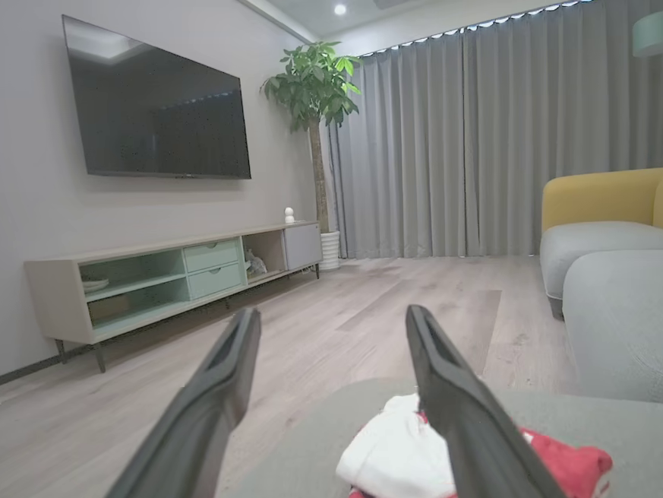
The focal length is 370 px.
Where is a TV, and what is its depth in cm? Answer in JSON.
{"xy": [159, 103], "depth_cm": 209.1}
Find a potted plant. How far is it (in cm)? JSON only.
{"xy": [311, 87], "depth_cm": 303.1}
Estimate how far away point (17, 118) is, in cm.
157.4
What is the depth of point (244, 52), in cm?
281.7
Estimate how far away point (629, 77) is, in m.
2.811
